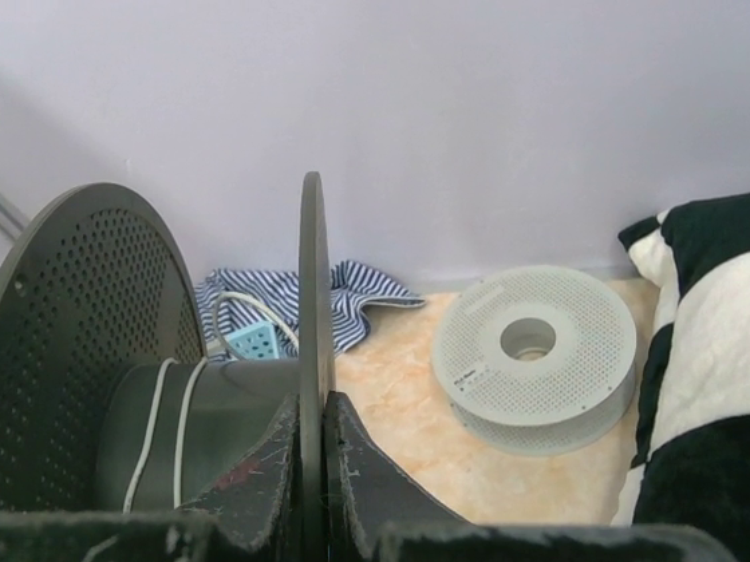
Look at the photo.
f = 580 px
**Question:** Which way must the black perforated spool seen at [89, 313] move to reach the white spool seen at [535, 335], left or right?
**Answer:** Right.

**Question:** Does the blue basket seen at [251, 340] have to shift right or left so it's in the horizontal middle of the photo?
**Answer:** Right.

**Question:** Would the gripper, opening to 40cm, be too small for the white spool seen at [535, 335]? Yes or no?
**Answer:** No.

**Question:** quick depth q: does the black perforated spool seen at [89, 313] need to go farther from the cam or closer to the cam to get to the white spool seen at [535, 335]?
**Answer:** Farther.

**Question:** Measured from the camera, is the blue basket seen at [251, 340] farther or closer than the black perforated spool seen at [89, 313]?
**Answer:** Farther.

